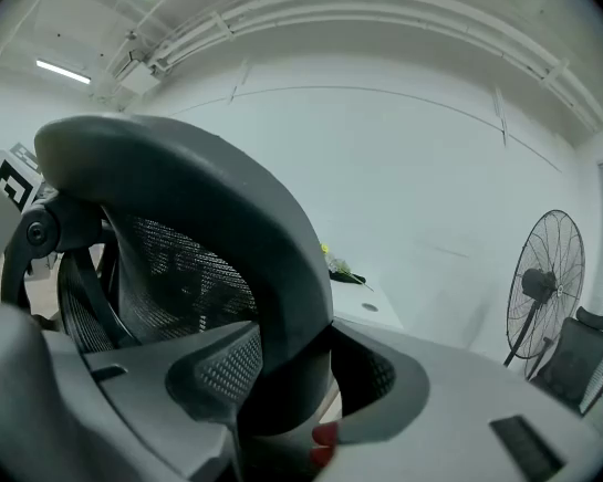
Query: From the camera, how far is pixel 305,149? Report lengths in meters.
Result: 1.636 meters
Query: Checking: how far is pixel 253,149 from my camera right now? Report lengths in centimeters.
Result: 180.8 centimeters
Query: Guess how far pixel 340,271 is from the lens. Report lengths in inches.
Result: 57.6 inches
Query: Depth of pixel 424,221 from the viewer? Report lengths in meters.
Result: 1.361 meters
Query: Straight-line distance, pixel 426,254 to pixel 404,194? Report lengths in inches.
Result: 23.4 inches
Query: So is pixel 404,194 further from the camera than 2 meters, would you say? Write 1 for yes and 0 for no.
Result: 0
